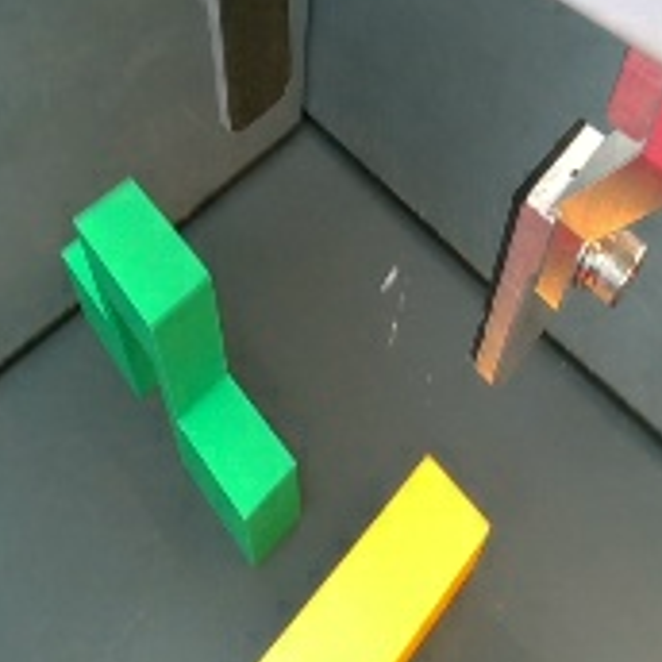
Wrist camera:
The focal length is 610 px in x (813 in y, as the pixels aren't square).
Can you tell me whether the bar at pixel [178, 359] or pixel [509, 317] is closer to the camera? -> pixel [509, 317]
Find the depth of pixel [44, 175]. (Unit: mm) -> 342
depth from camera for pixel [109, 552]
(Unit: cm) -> 29.6
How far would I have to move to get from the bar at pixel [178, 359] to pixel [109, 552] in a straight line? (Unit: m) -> 0.094
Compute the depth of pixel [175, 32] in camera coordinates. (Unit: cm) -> 38.3
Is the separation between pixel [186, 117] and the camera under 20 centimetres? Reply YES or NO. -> NO
